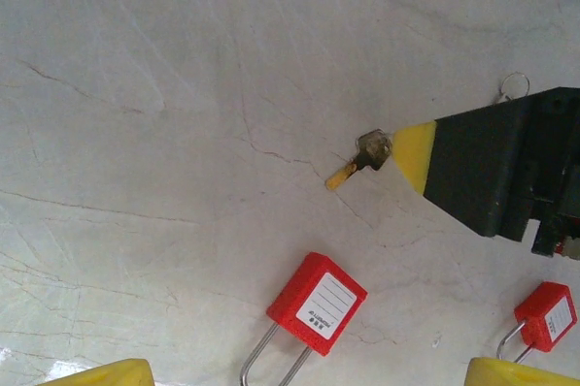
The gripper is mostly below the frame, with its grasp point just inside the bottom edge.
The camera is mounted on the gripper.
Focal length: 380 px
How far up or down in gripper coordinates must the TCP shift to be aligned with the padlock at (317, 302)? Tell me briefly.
The gripper should go 5 cm down.
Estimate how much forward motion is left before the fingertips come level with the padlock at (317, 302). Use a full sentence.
Along the tool axis, the padlock at (317, 302) sits beyond the tool tip by 10 cm.
